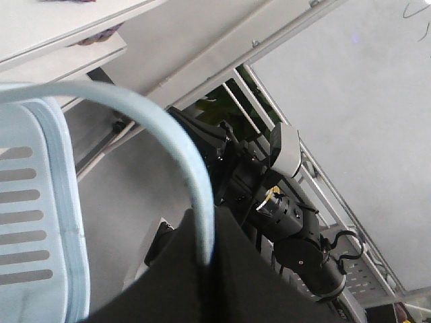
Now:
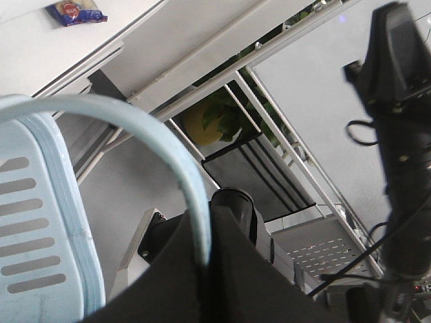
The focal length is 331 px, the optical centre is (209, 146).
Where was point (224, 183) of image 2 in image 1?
hidden
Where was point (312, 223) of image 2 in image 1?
hidden
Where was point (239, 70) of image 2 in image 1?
[237, 68]
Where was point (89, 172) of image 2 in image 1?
[89, 172]
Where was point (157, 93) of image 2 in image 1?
[161, 97]
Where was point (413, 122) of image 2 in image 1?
moved
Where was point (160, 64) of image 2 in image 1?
[163, 68]
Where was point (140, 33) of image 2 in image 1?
[143, 37]
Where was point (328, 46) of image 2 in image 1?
[327, 41]
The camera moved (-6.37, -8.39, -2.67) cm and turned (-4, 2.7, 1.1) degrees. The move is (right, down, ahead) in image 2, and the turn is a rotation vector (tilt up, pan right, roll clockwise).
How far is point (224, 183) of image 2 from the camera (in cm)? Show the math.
Same point in image 1: hidden, so can't triangulate
Depth by eye ~ 131.6 cm
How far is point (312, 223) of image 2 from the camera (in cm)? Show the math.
Same point in image 1: hidden, so can't triangulate
Depth by eye ~ 136.1 cm
